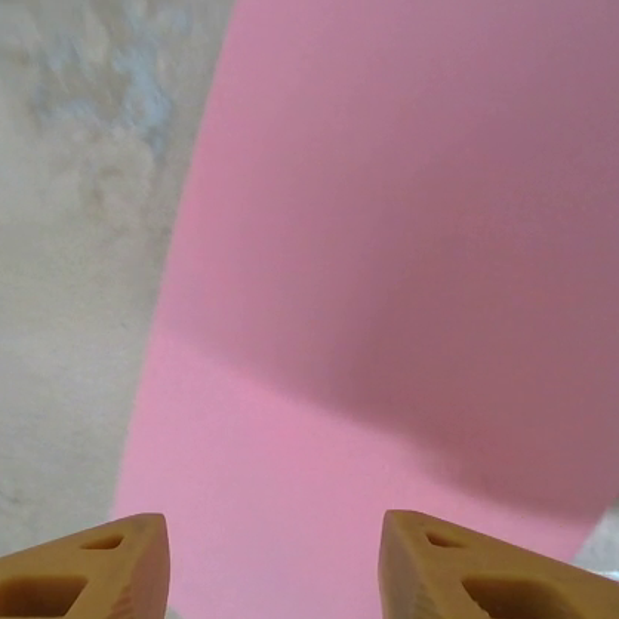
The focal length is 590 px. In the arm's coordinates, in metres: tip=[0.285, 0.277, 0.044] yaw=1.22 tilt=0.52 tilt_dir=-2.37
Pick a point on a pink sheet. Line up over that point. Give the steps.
Pink sheet: pixel (458, 268)
Where the gripper would land: (351, 453)
Offset right in the image ≈ 0.019 m
Offset up in the image ≈ 0.041 m
Image right, in the arm's axes = (cos(yaw), sin(yaw)) = (cos(1.22), sin(1.22)) = (0.344, 0.939)
Image up, in the arm's axes = (-sin(yaw), cos(yaw)) = (-0.939, 0.344)
Move = offset right × image right + offset up × image up = 0.019 × (0.344, 0.939) + 0.041 × (-0.939, 0.344) = (-0.032, 0.032) m
New position = tip + move = (0.285, 0.277) + (-0.032, 0.032) = (0.253, 0.309) m
Length of the move = √((-0.032)² + 0.032²) = 0.045 m
Lined up already (within 0.02 m)? 0.045 ≥ 0.02, so no
